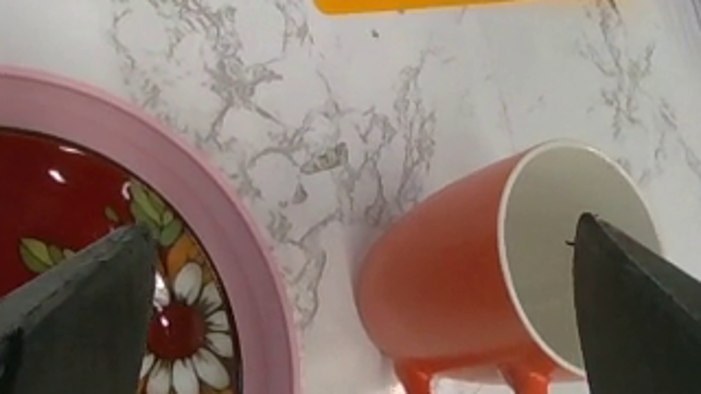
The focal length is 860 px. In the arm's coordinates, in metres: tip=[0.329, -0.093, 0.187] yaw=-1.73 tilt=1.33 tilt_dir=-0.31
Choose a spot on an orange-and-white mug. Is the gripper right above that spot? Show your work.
Orange-and-white mug: pixel (467, 283)
Spot straight below the gripper: (86, 367)
Offset right in the image ≈ 0.099 m
Offset up in the image ≈ 0.025 m
Image right, in the arm's axes = (cos(yaw), sin(yaw)) = (cos(-1.73), sin(-1.73)) = (-0.159, -0.987)
Image up, in the arm's axes = (-sin(yaw), cos(yaw)) = (0.987, -0.159)
Move = offset right × image right + offset up × image up = 0.099 × (-0.159, -0.987) + 0.025 × (0.987, -0.159) = (0.009, -0.102) m
Target = tip + move = (0.329, -0.093) + (0.009, -0.102) = (0.338, -0.195) m
Distance to move = √(0.009² + (-0.102)²) = 0.102 m
Lined up (within 0.02 m)? 0.102 ≥ 0.02, so no
